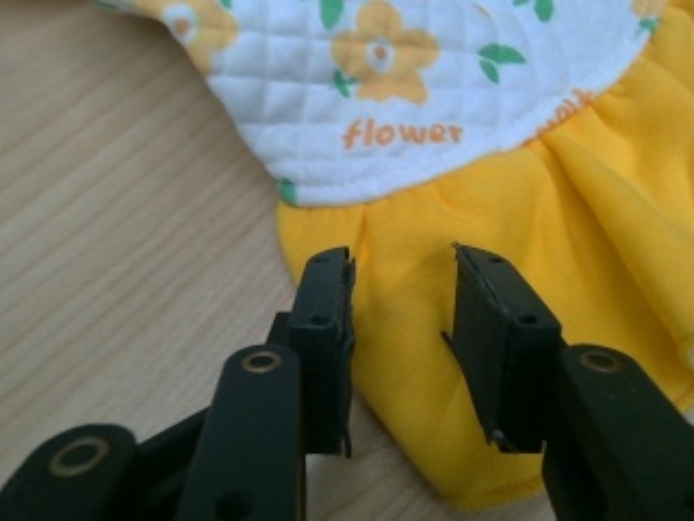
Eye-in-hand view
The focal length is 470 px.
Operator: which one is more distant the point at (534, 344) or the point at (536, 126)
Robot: The point at (536, 126)
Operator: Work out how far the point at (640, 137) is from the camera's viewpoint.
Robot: 4.7 inches
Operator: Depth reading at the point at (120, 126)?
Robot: 5.7 inches
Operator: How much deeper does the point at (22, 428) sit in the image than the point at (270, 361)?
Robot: 1.6 inches
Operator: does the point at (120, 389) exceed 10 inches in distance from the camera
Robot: No
